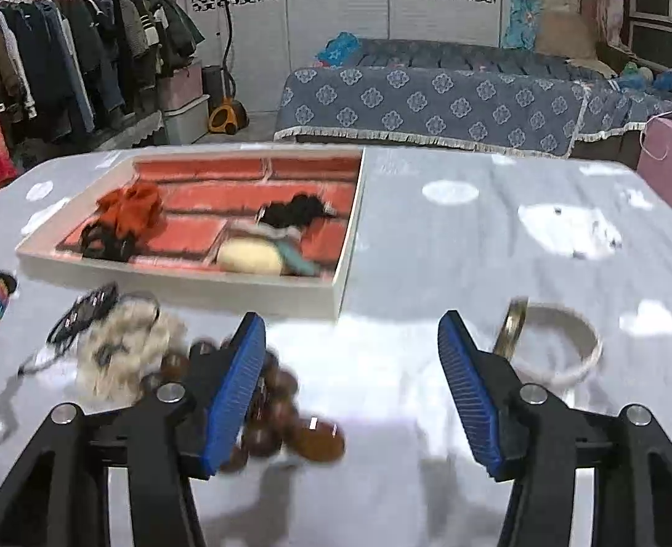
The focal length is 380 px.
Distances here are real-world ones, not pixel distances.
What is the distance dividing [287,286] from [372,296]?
6.6cm

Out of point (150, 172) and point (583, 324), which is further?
point (150, 172)

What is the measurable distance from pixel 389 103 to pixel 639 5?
2.83 metres

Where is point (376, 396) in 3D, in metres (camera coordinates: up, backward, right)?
(-0.070, -0.207, 0.022)

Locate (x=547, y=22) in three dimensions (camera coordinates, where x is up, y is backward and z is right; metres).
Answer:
(2.200, -2.480, 1.918)

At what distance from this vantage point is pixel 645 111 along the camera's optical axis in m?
1.18

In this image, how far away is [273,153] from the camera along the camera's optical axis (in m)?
0.44

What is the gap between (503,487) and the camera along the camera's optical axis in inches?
5.98

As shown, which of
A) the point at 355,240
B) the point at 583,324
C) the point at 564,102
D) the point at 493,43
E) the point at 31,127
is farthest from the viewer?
the point at 493,43

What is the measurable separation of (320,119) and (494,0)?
2482 millimetres

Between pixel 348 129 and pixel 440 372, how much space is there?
1397 millimetres

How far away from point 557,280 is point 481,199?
13.9 centimetres

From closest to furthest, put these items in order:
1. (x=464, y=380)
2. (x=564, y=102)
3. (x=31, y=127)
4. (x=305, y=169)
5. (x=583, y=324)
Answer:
(x=464, y=380)
(x=583, y=324)
(x=305, y=169)
(x=564, y=102)
(x=31, y=127)

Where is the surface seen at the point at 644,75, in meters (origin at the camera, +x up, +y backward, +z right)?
(1.299, -1.724, 2.173)

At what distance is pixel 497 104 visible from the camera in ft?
4.30

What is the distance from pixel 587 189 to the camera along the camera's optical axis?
373mm

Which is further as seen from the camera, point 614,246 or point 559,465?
point 614,246

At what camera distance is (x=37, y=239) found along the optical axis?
31.4 centimetres

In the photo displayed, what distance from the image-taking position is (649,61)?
1856 millimetres

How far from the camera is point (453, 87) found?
4.270ft

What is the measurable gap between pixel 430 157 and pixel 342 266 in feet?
0.95

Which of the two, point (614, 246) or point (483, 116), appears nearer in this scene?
point (614, 246)

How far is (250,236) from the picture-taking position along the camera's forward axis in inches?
10.34
